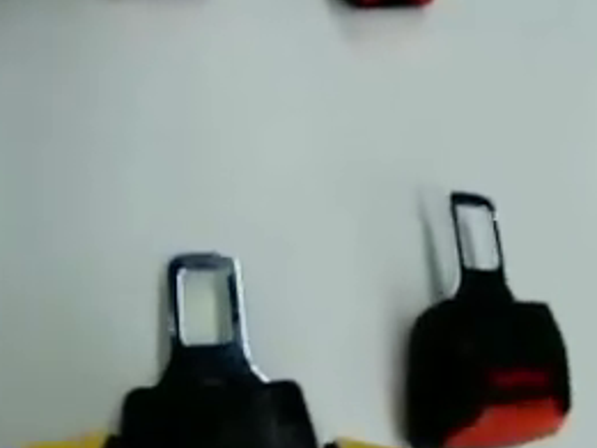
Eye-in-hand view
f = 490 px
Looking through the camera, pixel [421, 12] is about 24 cm away.
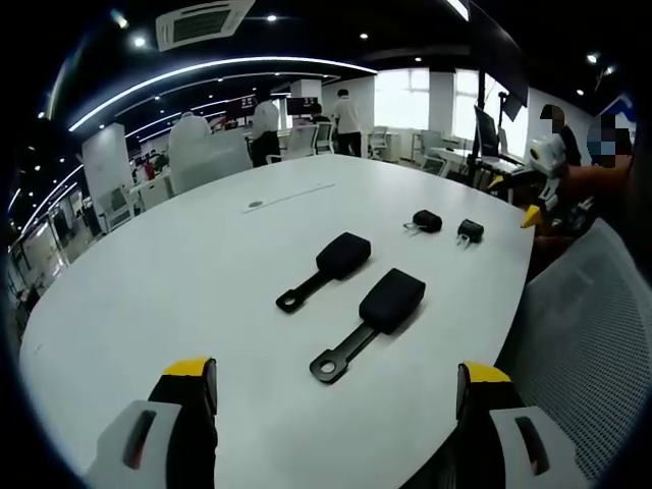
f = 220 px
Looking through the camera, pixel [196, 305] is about 25 cm away.
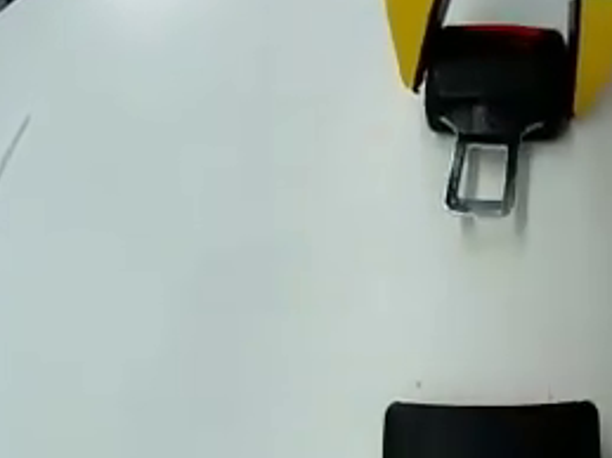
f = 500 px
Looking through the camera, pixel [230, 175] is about 21 cm away.
